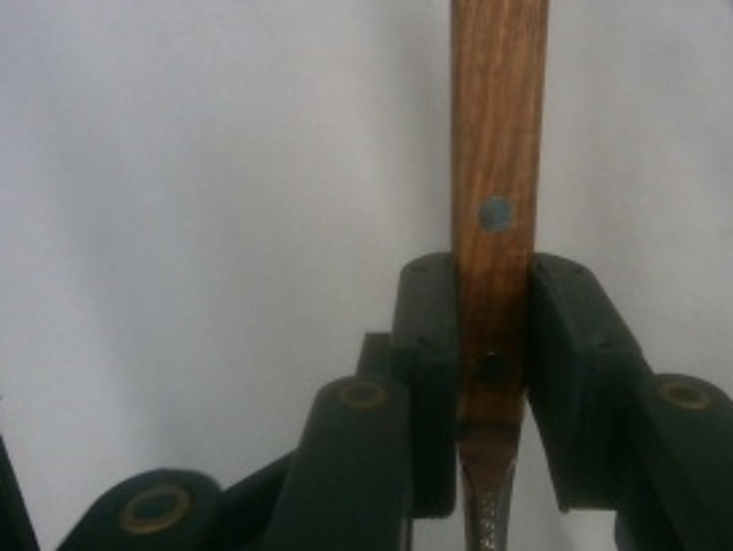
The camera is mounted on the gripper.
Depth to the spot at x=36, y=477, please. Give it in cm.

16.1

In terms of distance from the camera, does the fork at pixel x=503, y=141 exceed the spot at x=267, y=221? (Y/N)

N

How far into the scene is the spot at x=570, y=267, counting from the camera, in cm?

8.5

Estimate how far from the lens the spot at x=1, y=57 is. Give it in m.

0.168

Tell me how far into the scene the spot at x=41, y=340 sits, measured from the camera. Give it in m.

0.163

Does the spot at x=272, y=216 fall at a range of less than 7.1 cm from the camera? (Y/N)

N

